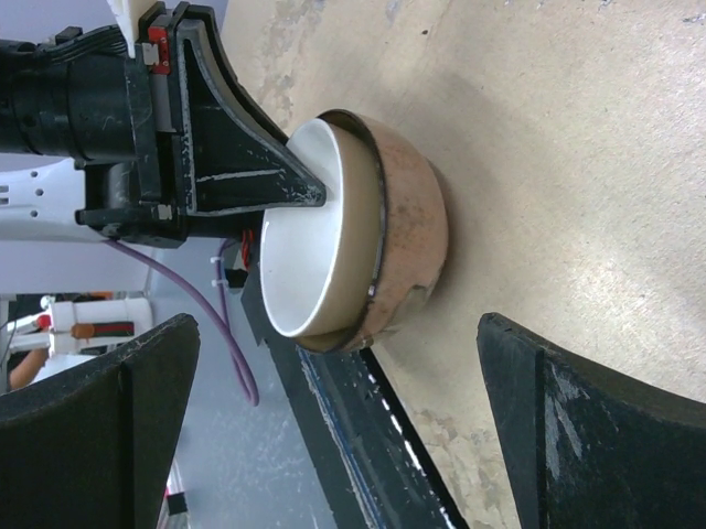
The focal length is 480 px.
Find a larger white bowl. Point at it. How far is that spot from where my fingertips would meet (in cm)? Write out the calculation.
Where the fingertips would meet: pixel (338, 321), depth ≈ 15.0 cm
Larger white bowl: pixel (319, 241), depth ≈ 28.8 cm
Ahead = object depth − fingertip depth = 28.8 − 15.0 = 13.8 cm
Right of the fingertips ≈ -1.3 cm
Down from the fingertips ≈ -3.4 cm
Straight-line distance = √(ahead² + right² + down²) = √(13.8² + (-1.3)² + (-3.4)²) = 14.3 cm
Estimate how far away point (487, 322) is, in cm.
14.3
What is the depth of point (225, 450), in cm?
55.8
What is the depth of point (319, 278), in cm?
28.1
